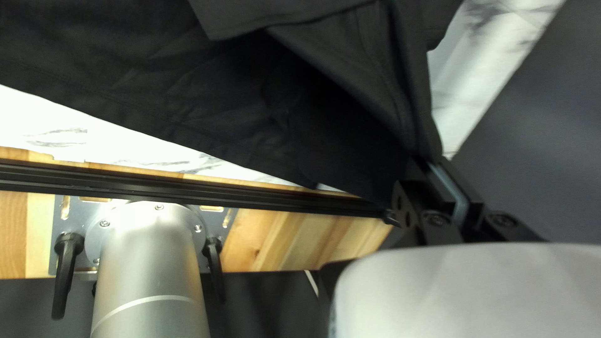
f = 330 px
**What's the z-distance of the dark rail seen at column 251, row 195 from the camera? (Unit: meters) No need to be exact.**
0.39 m

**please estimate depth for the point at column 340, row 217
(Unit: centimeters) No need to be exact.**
50 cm

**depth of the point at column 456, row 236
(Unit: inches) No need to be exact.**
4 in

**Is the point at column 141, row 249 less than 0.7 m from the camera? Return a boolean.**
true

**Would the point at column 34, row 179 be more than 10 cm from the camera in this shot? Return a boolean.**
true

